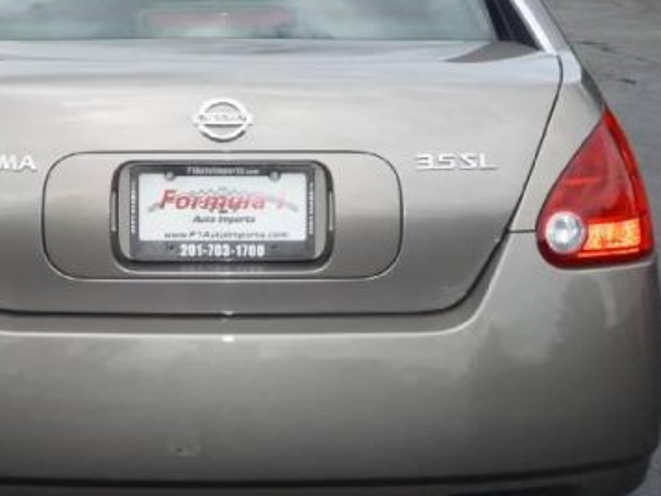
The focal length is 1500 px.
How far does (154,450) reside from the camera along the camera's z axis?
2.81 meters

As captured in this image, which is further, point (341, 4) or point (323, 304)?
point (341, 4)

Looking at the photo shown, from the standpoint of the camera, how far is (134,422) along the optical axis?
2795 mm

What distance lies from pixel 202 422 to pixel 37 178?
566 millimetres

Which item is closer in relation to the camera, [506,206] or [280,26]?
[506,206]

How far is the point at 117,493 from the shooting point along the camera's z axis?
2.85m

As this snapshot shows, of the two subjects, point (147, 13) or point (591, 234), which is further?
point (147, 13)

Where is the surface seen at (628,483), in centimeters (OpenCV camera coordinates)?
(60, 47, 309)

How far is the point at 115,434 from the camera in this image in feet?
9.19

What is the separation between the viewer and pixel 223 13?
12.2 feet

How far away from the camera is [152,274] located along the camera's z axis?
2.87 metres

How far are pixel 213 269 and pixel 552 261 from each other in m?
0.66

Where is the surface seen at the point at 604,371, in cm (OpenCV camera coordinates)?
(53, 24, 298)

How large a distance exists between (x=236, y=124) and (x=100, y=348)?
500mm

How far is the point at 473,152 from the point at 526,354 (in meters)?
0.40

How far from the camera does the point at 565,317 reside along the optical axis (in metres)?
2.94

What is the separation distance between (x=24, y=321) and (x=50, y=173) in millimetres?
289

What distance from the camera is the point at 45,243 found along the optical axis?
2850 millimetres

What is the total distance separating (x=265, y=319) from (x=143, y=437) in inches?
12.7

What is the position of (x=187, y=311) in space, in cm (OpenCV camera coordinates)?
(-27, 12, 286)

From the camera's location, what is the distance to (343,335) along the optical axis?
285 cm
